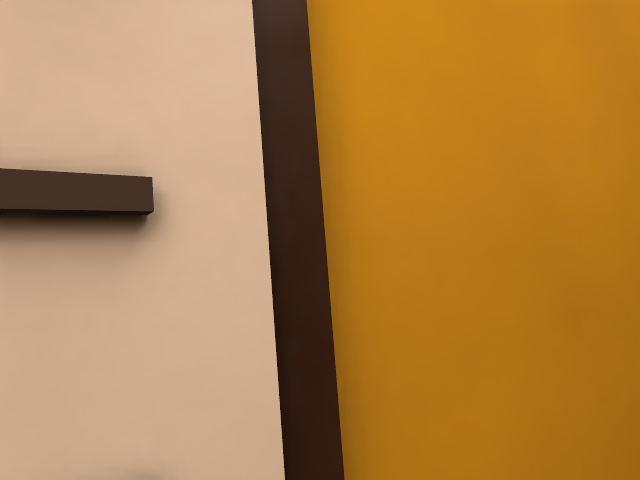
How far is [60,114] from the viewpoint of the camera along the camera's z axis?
0.666 ft

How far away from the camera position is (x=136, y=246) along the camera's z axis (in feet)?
0.702

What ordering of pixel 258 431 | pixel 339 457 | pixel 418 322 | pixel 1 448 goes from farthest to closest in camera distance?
pixel 418 322, pixel 339 457, pixel 258 431, pixel 1 448

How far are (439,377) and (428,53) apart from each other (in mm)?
268

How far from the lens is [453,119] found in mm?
424

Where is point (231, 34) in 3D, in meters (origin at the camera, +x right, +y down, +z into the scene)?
(-0.046, -0.106, 0.253)

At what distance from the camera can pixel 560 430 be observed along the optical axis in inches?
18.07

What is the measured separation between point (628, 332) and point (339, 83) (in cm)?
44.7

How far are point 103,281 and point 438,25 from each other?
0.360 metres

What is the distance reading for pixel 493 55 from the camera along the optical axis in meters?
0.469

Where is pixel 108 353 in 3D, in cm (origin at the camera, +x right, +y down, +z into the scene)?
(-8.8, 4.7, 20.3)

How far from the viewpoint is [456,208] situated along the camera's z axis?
41.3 cm

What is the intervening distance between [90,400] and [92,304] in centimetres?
3.8

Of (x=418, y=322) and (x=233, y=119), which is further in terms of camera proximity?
(x=418, y=322)

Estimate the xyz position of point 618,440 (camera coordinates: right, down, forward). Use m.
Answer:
(0.314, 0.211, 0.515)

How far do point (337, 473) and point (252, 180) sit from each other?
17.4 cm

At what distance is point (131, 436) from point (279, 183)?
149mm

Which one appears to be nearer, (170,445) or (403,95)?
(170,445)

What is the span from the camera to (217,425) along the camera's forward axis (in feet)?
0.738

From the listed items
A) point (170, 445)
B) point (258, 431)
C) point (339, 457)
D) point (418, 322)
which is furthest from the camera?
point (418, 322)

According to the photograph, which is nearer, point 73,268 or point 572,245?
point 73,268

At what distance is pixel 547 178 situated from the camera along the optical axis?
1.631 feet

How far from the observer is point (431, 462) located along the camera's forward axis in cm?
36.3
